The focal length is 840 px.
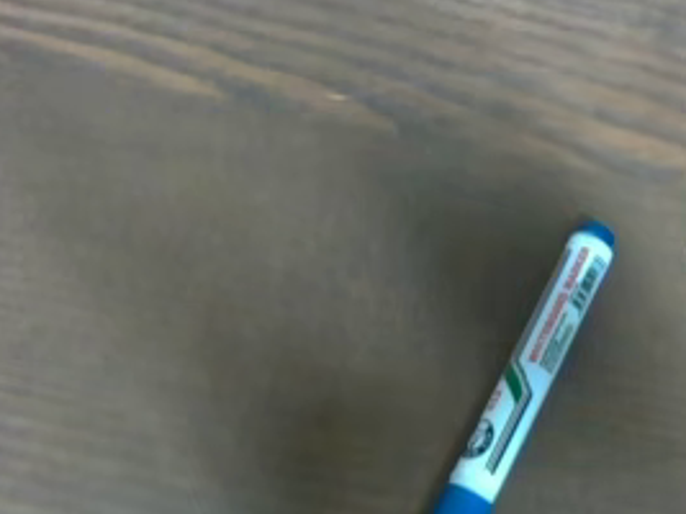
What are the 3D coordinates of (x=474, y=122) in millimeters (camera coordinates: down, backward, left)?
(-50, -310, -49)

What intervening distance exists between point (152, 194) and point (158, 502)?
10.3 centimetres

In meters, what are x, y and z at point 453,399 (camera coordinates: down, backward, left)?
(0.046, -0.265, -0.035)

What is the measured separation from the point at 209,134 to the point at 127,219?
4.1cm

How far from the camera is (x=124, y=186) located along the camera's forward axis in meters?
0.303

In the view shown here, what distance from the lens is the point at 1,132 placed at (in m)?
0.314

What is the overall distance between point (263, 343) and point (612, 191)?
0.440ft

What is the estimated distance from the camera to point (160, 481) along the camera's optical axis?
10.21 inches

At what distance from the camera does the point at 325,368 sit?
0.272m

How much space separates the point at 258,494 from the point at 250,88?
5.73 inches

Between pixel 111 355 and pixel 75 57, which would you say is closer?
pixel 111 355

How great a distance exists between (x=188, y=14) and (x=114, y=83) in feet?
0.128

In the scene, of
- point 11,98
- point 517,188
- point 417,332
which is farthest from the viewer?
point 11,98

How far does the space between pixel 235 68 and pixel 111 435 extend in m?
0.138

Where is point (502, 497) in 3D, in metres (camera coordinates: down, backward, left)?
(0.074, -0.251, -0.049)

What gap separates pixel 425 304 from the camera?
11.00 inches

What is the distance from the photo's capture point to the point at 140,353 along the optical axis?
27.7cm

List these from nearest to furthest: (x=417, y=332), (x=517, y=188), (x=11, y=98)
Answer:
(x=417, y=332) → (x=517, y=188) → (x=11, y=98)

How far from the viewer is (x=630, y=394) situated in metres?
0.262

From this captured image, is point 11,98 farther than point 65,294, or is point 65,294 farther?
point 11,98

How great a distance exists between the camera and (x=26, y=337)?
28.1 centimetres

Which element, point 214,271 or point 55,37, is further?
point 55,37

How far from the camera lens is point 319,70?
32.1 cm
